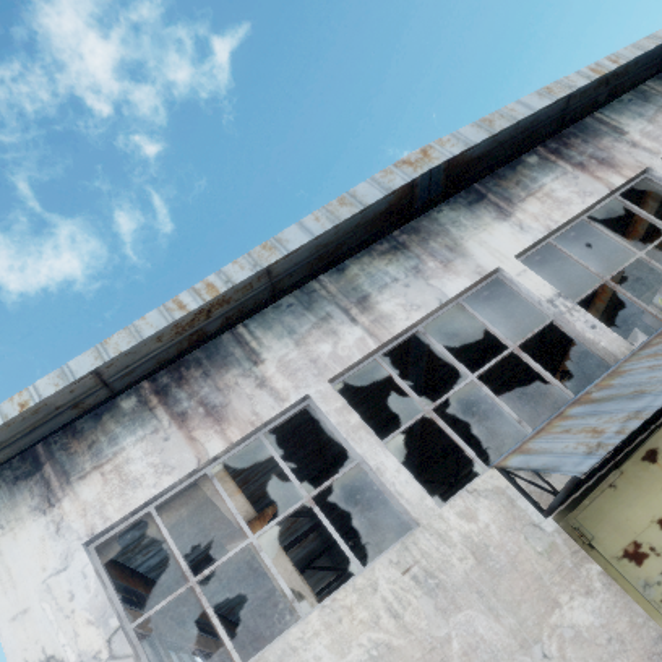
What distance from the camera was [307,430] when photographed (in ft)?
43.2

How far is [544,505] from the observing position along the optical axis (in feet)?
21.5

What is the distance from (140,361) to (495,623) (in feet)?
20.7

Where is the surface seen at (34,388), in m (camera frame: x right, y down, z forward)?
(-4.27, 0.88, 7.70)

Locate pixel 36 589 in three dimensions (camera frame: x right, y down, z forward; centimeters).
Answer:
(-383, 339, 659)

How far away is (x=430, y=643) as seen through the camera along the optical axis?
5.68 meters

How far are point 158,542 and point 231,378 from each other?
240 inches

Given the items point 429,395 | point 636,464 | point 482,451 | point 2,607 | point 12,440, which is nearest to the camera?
point 636,464

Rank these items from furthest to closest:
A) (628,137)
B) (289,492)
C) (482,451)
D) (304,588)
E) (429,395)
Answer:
(482,451), (429,395), (289,492), (628,137), (304,588)

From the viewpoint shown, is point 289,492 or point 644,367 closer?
point 644,367

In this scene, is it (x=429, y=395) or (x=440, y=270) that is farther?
(x=429, y=395)

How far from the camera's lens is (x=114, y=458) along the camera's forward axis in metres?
7.67

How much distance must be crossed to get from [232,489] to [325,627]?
3.46m

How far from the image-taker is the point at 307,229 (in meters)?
9.18

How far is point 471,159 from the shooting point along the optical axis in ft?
34.1

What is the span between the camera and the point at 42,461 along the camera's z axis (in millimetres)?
7757

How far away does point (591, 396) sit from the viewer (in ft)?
23.2

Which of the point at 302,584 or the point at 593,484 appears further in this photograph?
the point at 302,584

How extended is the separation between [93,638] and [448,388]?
531 inches

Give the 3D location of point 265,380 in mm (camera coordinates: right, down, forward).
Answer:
(-1026, 822, 8237)

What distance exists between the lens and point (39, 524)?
23.4 ft

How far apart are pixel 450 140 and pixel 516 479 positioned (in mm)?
6619

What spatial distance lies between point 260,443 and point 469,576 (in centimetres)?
690
